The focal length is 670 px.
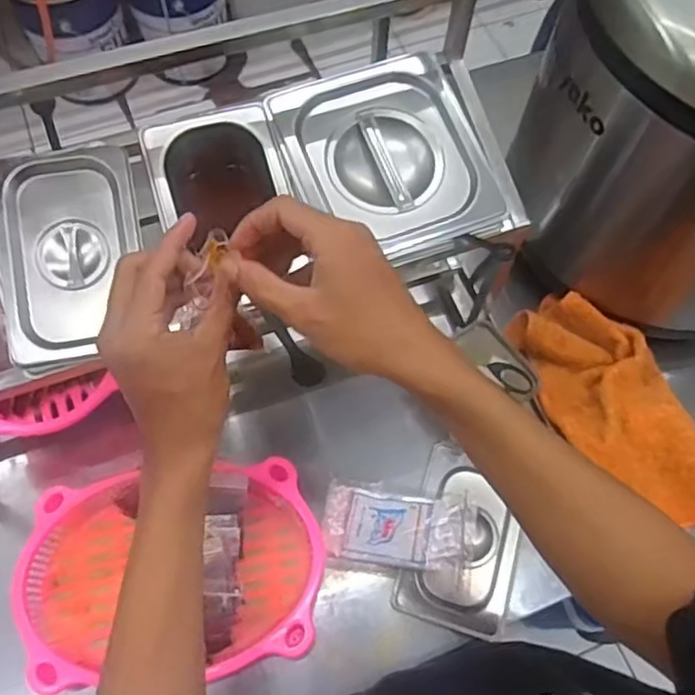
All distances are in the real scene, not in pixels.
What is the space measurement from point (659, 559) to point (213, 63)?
2.100m

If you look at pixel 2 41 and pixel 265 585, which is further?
pixel 2 41

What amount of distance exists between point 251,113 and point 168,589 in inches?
15.46

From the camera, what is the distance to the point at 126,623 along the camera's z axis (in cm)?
38.5

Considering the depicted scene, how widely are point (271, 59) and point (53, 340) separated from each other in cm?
189.8

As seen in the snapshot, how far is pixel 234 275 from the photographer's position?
0.398 m

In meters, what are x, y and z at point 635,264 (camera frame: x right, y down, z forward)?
(0.324, -0.093, 0.755)

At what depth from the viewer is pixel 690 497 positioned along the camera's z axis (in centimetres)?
70.7

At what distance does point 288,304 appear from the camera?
0.379 m

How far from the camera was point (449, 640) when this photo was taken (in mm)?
659

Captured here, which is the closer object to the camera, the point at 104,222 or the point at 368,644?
the point at 104,222

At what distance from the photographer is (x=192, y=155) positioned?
1.977 ft

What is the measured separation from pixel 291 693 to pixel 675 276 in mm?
592

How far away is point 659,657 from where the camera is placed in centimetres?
40.6

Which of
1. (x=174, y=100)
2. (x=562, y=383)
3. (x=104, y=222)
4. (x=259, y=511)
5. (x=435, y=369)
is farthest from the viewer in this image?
(x=174, y=100)

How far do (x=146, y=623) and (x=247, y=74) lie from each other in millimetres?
2090

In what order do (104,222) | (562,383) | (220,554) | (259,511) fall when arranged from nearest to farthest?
(104,222)
(220,554)
(259,511)
(562,383)

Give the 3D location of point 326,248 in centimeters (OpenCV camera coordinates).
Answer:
(-1.2, -5.6, 38.0)

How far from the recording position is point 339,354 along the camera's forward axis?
0.383 meters

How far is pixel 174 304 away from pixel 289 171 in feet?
0.653

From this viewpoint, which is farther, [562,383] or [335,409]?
[335,409]

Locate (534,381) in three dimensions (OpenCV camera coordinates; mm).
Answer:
(197, 36, 707)

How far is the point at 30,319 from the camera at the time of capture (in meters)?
0.517
